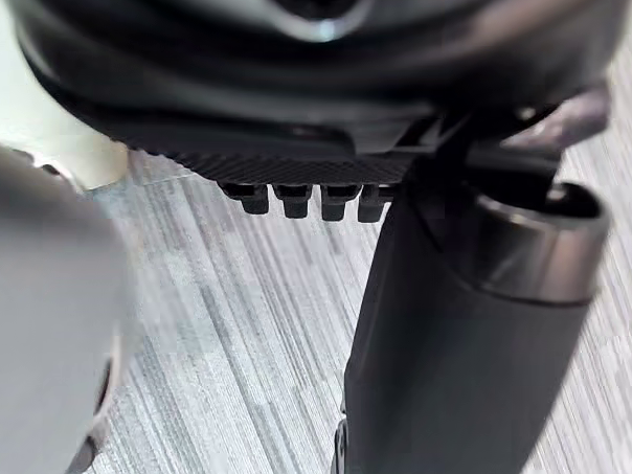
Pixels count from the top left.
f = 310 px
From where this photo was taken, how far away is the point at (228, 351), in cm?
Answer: Somewhere near 56.6 cm.
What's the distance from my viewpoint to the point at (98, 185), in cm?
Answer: About 52.1 cm from the camera.
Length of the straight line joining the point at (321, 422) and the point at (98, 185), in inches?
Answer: Estimated: 23.0 in.
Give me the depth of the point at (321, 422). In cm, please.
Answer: 60.4 cm from the camera.
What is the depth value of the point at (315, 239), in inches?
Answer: Around 25.5 in.
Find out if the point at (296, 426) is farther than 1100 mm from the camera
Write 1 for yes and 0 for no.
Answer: 0
